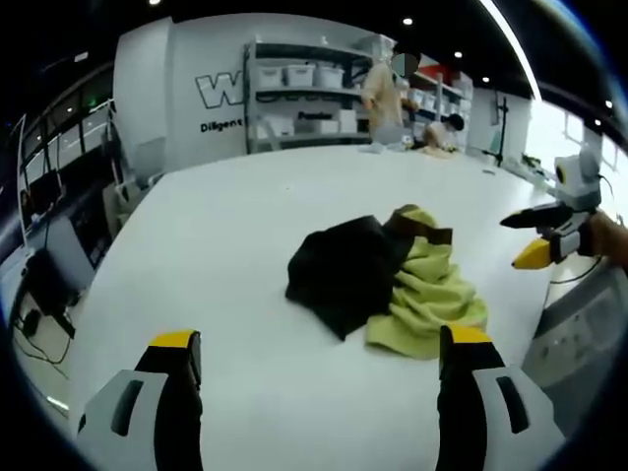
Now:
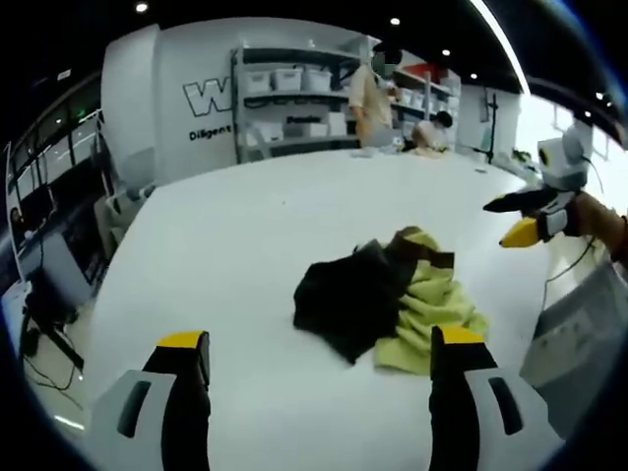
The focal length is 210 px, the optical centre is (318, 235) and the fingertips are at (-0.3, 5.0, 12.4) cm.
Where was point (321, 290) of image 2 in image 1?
[315, 261]
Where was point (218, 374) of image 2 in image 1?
[209, 359]
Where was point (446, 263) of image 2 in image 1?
[443, 239]
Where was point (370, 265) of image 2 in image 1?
[365, 236]
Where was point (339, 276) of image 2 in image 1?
[334, 247]
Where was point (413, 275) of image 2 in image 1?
[410, 251]
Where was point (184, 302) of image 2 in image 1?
[181, 280]
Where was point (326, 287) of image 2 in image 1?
[321, 258]
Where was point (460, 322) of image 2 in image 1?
[458, 303]
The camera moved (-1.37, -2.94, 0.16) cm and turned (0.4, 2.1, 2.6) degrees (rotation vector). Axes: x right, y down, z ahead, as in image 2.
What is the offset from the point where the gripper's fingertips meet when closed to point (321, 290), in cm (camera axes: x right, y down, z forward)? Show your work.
Match in image 1: (315, 261)
Lens distortion: small
Without the rotation = (315, 261) rotated by (-0.4, -2.1, -2.6) degrees = (309, 263)
Parallax in y = 263 - 290 = -27 px
Pixels from centre = 263 - 235 = 28 px
Depth = (focal length * move down - pixels from centre * move ahead) / parallax = (210 * (-2.94) - 28 * 0.16) / (-27) = (-617.4 - 4.48) / (-27) = -621.88 / (-27) = 23.0 cm
Right of the camera: about 0.3 cm
Down from the camera: about 6.2 cm
From the fingertips = (right, down, depth) - fingertips = (0.3, 6.2, 23.0) - (-0.3, 5.0, 12.4) = (0.6, 1.2, 10.6) cm
Would closing now pinch that exact spot? no
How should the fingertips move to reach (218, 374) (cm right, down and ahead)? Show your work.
Match in image 1: (209, 359)
Lens distortion: too large to triangulate
Depth by eye: about 16.8 cm
Right of the camera: about -10.8 cm
Down from the camera: about 14.9 cm
From the fingertips = (right, down, depth) - fingertips = (-10.8, 14.9, 16.8) - (-0.3, 5.0, 12.4) = (-10.5, 9.9, 4.4) cm
Would closing now pinch that exact spot? no
